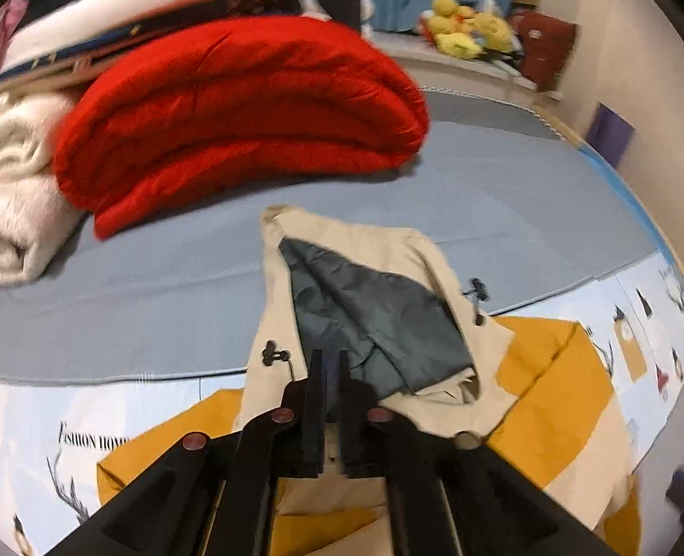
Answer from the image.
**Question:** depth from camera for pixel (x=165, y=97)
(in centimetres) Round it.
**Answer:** 22 cm

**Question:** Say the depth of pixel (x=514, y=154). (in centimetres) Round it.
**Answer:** 55 cm

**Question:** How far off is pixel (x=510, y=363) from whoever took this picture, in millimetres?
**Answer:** 253 mm

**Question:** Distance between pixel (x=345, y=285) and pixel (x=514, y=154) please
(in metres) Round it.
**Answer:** 0.58 m

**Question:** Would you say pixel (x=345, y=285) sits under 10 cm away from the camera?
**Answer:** no

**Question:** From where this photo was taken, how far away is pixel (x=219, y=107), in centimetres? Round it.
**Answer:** 25 cm

